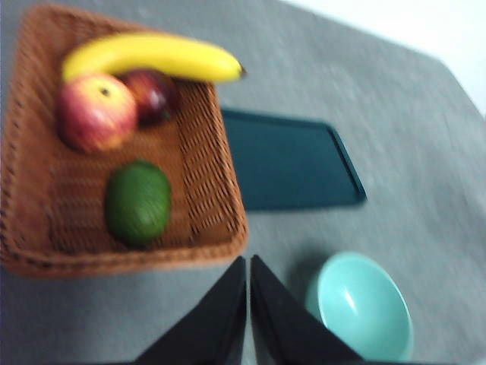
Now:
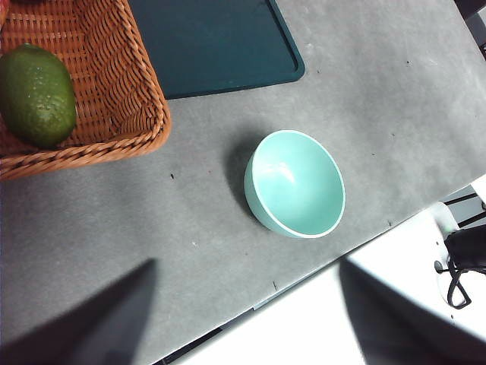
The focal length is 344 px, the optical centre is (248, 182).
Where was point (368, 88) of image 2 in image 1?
[428, 221]
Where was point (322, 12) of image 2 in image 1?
[381, 149]
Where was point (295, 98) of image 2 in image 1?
[355, 223]
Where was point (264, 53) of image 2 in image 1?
[328, 180]
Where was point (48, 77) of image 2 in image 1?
[155, 188]
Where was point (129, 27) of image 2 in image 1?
[223, 153]
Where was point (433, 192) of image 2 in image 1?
out of view
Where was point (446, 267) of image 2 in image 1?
out of view
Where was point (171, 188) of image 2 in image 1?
hidden
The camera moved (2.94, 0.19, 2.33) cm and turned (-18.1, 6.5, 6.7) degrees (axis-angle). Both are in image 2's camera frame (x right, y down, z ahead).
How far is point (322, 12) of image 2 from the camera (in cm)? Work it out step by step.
In image 1: (381, 149)
Lens distortion: small
Corrected for the turn = (381, 149) rotated by (18.1, -6.5, -6.7) degrees = (336, 21)
Shift in x = 336 - 322 = 14 px
Pixels from centre = 336 - 248 = 88 px
Depth = (focal length × move right - pixels from centre × move ahead) / shift = (344 × 2.94 - 88 × 2.33) / 14 = (1011.36 - 205.04) / 14 = 806.32 / 14 = 57.6 cm
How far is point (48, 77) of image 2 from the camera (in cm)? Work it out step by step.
In image 1: (155, 188)
Lens distortion: small
Corrected for the turn = (155, 188) rotated by (18.1, -6.5, -6.7) degrees = (101, 89)
Shift in x = 101 - 48 = 53 px
Pixels from centre = 101 - 248 = -147 px
Depth = (focal length × move right - pixels from centre × move ahead) / shift = (344 × 2.94 - (-147) × 2.33) / 53 = (1011.36 - (-342.51)) / 53 = 1353.87 / 53 = 25.5 cm
